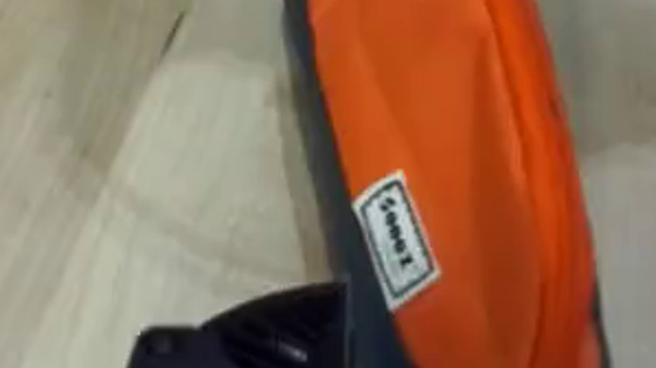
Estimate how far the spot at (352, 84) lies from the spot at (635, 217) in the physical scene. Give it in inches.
5.2
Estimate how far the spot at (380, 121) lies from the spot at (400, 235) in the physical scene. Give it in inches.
1.4
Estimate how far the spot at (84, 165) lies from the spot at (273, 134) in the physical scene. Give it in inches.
2.8
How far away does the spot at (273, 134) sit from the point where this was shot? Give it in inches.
12.2
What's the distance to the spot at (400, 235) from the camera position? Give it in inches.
8.8
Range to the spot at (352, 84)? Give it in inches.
9.7
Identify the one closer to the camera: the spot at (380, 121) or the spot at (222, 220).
spot at (380, 121)
